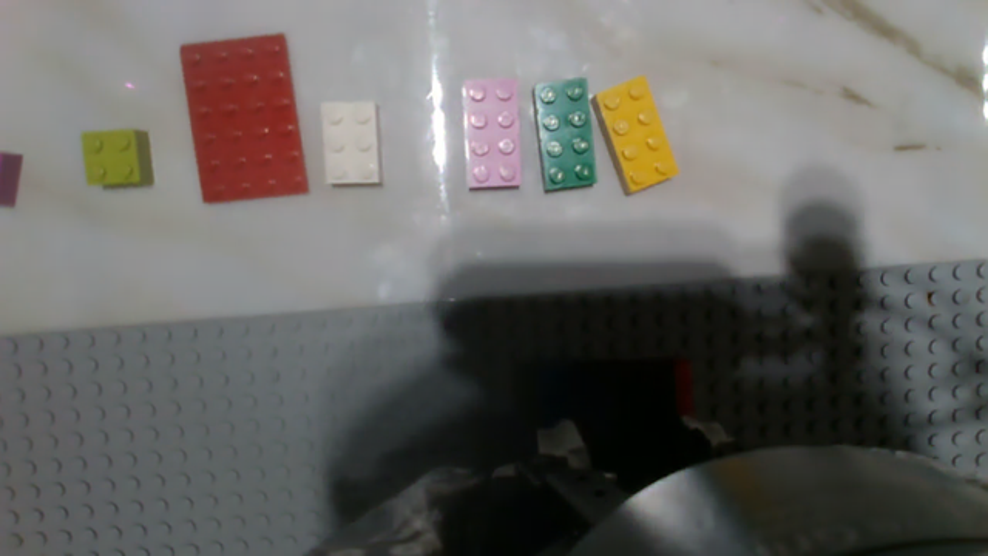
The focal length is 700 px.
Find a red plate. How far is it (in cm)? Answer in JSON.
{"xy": [236, 118], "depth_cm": 21.6}
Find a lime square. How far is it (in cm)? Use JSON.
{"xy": [118, 156], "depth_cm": 20.9}
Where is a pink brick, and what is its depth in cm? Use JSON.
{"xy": [493, 135], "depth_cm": 21.4}
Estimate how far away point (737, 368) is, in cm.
22.9
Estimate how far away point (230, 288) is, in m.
0.22
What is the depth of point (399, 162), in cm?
22.0
